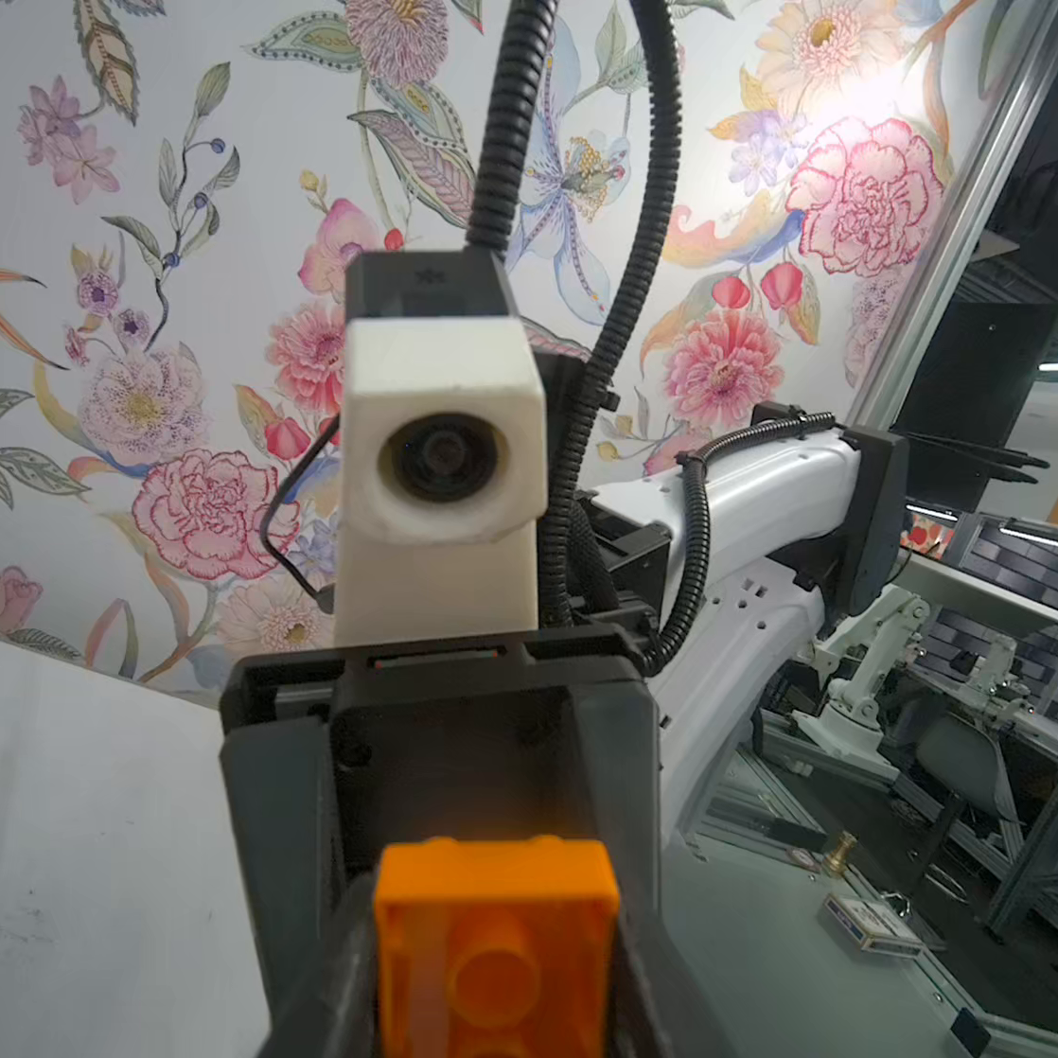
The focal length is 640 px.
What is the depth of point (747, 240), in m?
0.654
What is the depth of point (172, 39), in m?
0.566
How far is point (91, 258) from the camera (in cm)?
59.5
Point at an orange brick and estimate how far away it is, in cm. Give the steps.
Location: (496, 982)
Edge pixels: (378, 986), (610, 986)
Size in pixels = 610 - 378 = 232 px
True size ≈ 2.8 cm
Distance from the camera = focal length * true size / size in pixels = 640 * 2.8 / 232 = 7.7 cm
